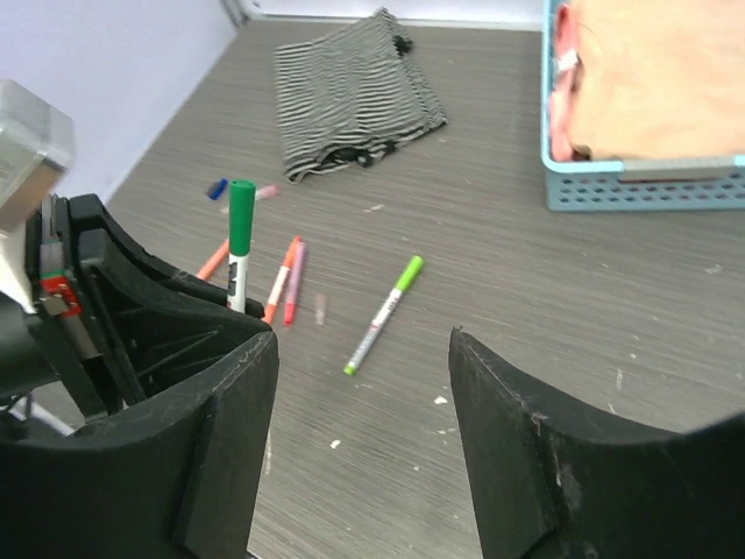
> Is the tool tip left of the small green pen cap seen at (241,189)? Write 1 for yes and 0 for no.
0
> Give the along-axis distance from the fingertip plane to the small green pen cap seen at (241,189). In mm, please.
90 millimetres
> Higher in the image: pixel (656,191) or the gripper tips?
pixel (656,191)
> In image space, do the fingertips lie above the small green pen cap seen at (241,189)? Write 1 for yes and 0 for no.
0
